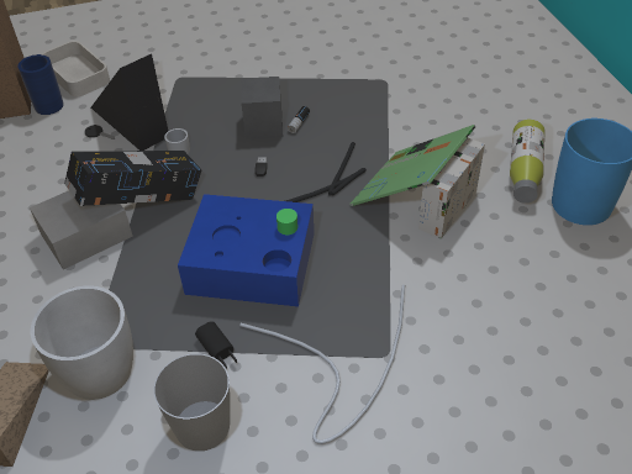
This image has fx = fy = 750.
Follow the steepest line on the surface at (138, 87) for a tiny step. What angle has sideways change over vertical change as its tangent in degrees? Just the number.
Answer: 0
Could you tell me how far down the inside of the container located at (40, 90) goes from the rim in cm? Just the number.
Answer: 7
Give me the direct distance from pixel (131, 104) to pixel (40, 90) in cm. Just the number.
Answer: 19
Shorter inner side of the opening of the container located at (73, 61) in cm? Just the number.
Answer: 6
